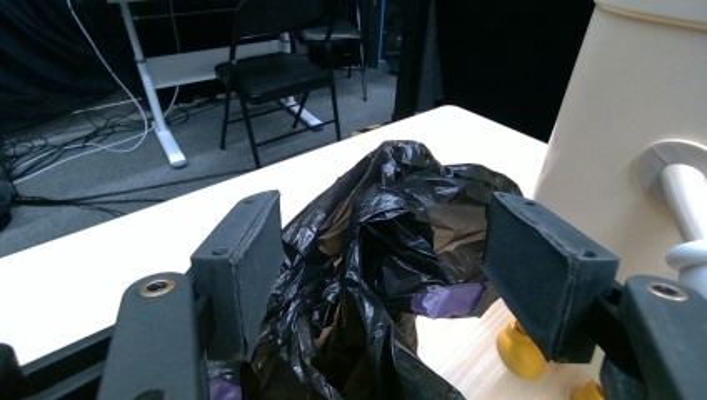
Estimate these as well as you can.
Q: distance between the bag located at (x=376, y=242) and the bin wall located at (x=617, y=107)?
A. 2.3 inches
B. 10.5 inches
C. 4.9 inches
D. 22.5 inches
C
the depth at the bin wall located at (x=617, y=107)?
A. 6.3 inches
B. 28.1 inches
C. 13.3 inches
A
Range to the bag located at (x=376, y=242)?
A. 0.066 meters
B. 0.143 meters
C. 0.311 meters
B
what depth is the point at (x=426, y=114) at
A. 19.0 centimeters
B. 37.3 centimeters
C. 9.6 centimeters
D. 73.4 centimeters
D
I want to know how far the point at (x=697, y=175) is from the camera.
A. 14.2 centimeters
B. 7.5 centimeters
A
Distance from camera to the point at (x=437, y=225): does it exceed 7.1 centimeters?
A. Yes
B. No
A
